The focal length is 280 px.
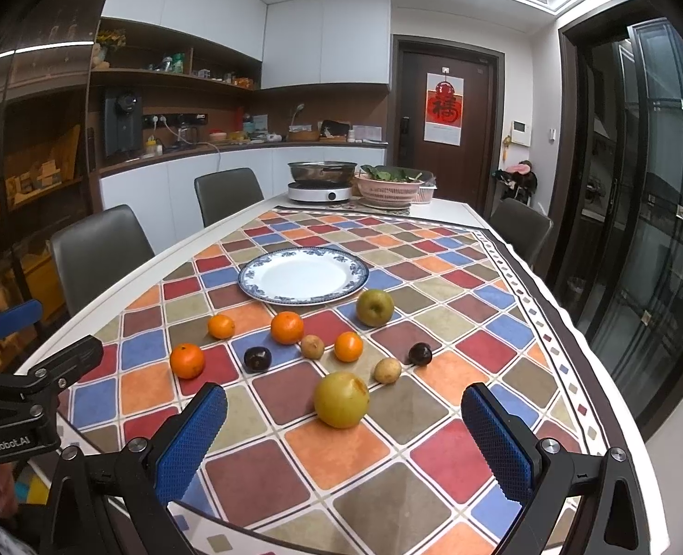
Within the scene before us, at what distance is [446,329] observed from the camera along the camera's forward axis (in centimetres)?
36.3

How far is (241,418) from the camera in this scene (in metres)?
0.228

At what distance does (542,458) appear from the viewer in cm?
5.3

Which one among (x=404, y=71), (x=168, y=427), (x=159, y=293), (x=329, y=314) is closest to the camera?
(x=168, y=427)

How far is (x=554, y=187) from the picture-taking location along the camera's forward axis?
1506mm

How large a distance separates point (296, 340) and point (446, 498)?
230 mm

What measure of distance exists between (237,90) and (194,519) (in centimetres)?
251.1

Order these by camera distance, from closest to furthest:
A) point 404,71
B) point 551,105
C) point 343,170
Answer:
point 343,170
point 551,105
point 404,71

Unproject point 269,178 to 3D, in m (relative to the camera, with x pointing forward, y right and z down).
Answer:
(2.116, -0.565, -0.788)

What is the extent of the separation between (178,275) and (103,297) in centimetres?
16.9

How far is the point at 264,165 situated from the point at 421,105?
57.38 inches

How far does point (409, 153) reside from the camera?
7.681 feet

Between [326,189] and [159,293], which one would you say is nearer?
[159,293]

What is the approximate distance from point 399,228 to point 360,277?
0.368 meters

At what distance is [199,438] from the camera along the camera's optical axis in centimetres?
7.6

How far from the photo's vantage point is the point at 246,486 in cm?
16.7

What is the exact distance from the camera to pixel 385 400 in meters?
0.255

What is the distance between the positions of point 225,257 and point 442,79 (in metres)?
2.512

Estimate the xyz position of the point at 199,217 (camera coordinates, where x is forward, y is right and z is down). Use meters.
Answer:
(1.375, -0.762, -0.334)

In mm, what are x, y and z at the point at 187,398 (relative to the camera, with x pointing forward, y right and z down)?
(241, -158, 120)

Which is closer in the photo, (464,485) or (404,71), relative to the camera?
(464,485)

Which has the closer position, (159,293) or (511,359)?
(511,359)

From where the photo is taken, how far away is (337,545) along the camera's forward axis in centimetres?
12.9
